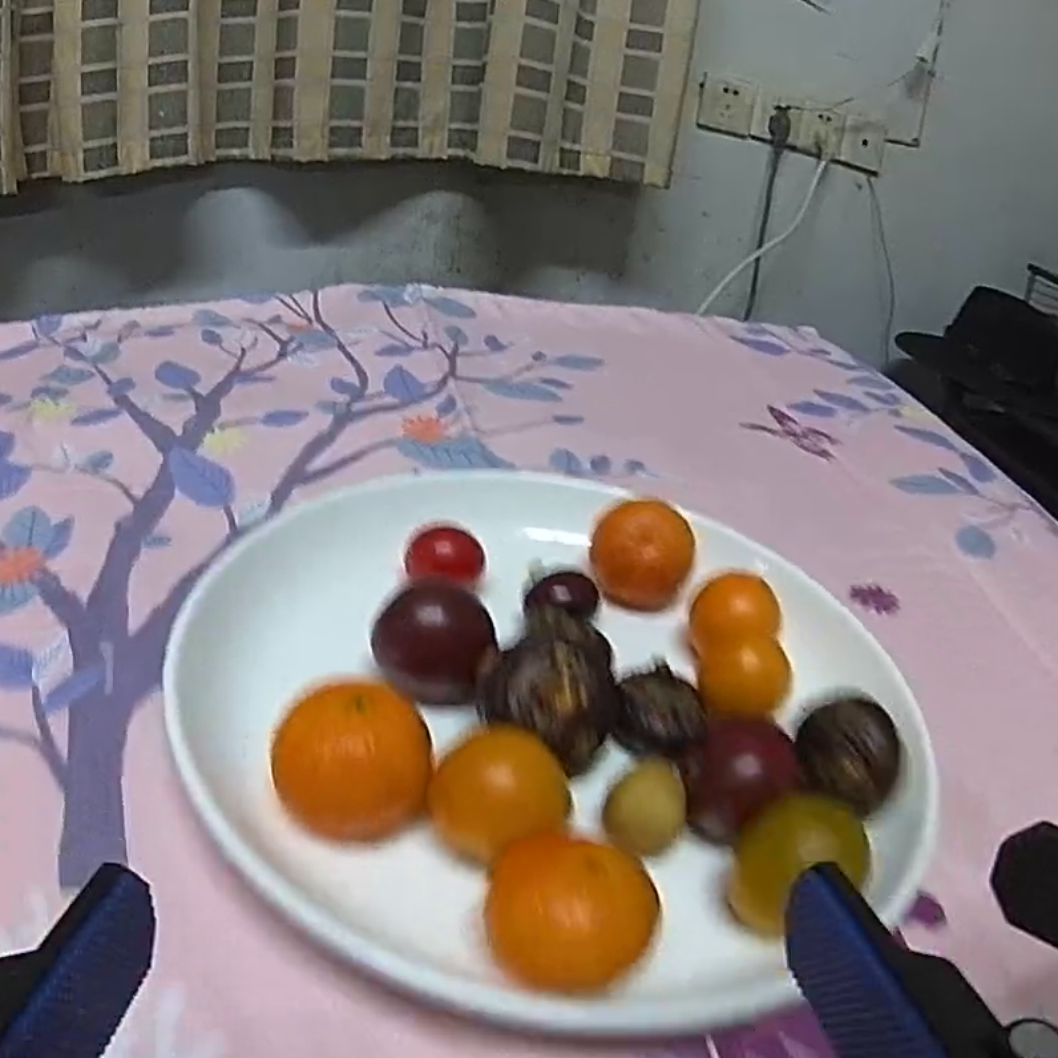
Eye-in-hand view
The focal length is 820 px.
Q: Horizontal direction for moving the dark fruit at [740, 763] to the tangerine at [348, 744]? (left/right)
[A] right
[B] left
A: B
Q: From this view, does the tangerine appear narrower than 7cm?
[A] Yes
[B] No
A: A
